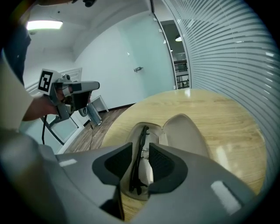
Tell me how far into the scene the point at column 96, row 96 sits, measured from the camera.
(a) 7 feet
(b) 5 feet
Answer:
a
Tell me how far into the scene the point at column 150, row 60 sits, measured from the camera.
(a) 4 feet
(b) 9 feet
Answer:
a
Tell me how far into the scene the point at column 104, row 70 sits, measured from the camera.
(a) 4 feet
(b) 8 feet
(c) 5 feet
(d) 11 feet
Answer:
c
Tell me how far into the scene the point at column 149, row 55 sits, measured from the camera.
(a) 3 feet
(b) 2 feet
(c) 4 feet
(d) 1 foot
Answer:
c
